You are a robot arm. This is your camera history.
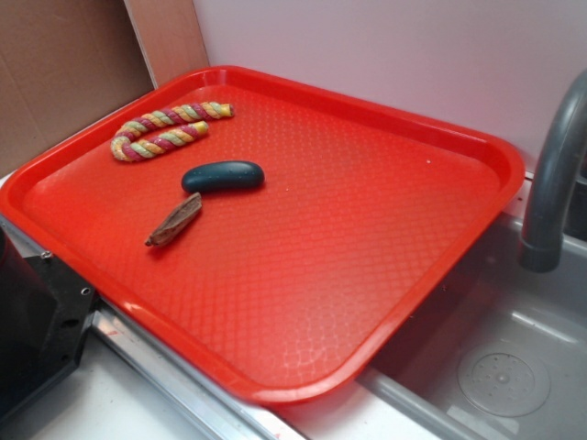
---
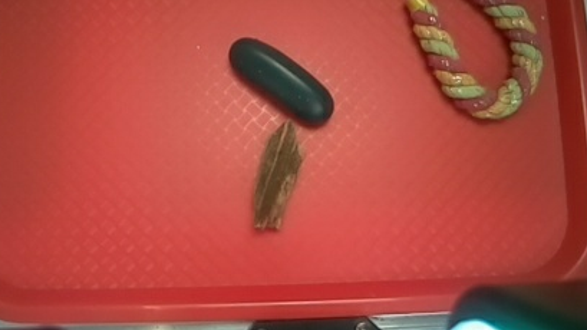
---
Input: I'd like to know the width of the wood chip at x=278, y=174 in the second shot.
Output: roughly 2.4 centimeters
